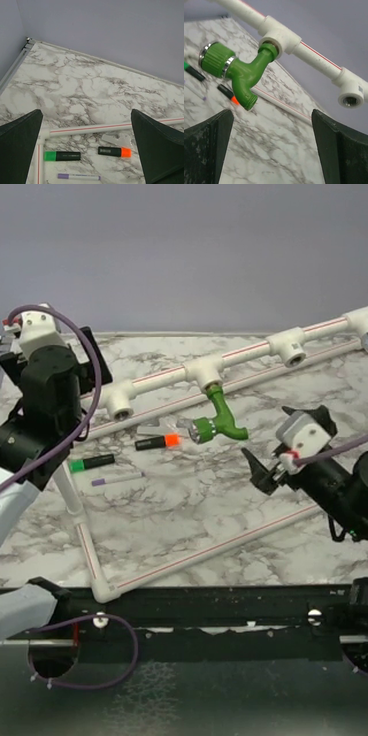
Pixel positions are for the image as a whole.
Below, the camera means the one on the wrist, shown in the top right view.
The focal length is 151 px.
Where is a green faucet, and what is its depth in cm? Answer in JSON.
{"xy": [240, 71], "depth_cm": 16.7}
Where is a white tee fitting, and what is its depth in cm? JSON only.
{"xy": [280, 38], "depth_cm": 21.1}
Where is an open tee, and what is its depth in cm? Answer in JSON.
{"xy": [350, 97], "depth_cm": 24.5}
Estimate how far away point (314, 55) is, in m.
0.241
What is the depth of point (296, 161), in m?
0.552
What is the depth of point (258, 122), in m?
0.570
